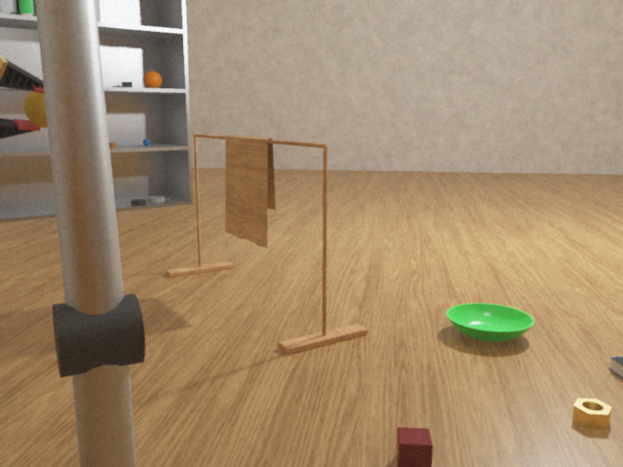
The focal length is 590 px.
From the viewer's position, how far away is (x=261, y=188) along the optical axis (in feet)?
3.55

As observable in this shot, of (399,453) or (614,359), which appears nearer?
(399,453)

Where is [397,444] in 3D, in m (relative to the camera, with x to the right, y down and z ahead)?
(0.093, 0.227, 0.633)

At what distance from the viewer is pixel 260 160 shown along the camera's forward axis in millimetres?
1077

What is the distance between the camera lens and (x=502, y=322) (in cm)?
103.9

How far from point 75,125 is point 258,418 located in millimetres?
424

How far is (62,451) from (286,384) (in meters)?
0.29

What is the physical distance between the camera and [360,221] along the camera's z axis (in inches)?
81.22

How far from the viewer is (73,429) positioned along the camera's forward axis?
704 millimetres

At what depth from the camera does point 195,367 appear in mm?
875

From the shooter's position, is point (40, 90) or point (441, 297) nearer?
point (40, 90)

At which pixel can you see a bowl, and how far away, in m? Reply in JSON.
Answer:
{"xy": [490, 321], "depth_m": 1.048}

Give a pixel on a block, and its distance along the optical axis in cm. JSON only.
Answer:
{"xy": [413, 447], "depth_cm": 61.0}

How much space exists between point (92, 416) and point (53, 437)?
0.786 feet

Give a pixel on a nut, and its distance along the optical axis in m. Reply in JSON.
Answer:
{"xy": [592, 413], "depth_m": 0.702}

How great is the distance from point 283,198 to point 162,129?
0.60m

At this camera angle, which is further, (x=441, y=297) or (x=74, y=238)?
(x=441, y=297)

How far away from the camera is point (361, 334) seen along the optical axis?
39.27 inches

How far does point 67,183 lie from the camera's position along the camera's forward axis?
479 mm

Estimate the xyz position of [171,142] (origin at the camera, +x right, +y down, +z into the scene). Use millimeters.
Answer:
(-597, -391, 2513)
